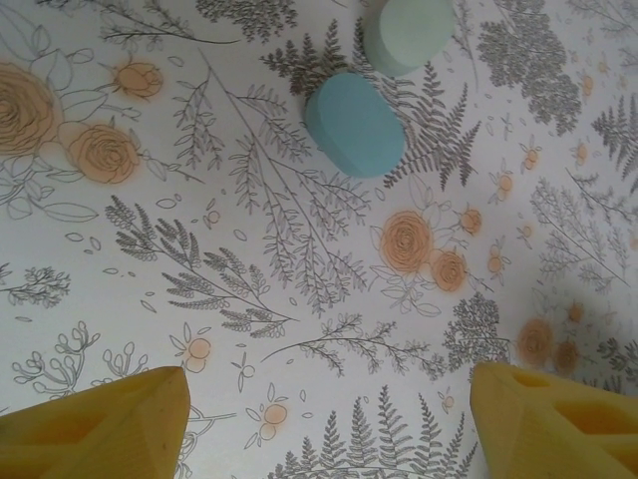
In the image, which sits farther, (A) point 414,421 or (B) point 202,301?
(A) point 414,421

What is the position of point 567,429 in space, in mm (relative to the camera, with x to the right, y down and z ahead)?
(40, 31, 63)

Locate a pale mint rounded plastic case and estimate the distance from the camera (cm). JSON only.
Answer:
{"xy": [406, 33], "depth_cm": 21.9}

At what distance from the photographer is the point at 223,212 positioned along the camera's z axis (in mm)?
202

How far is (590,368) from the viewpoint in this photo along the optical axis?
333 mm

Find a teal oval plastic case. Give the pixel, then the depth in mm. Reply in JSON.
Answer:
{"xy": [355, 124], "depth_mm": 205}

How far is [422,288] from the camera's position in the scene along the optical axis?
256 millimetres

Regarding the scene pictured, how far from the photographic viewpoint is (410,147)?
0.822ft

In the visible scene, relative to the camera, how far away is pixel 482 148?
0.277 meters

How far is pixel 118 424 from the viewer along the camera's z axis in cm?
6.7

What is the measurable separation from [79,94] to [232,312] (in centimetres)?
12.6

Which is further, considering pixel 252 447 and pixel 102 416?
pixel 252 447

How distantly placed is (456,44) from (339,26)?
3.56 inches

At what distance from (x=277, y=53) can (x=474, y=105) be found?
0.145 metres

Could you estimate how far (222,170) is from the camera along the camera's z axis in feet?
0.662

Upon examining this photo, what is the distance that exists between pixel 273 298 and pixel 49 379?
0.356 feet

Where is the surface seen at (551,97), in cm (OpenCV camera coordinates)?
(18.3, -11.4, 30.7)

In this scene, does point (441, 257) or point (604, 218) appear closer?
point (441, 257)

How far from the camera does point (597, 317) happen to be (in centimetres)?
33.6
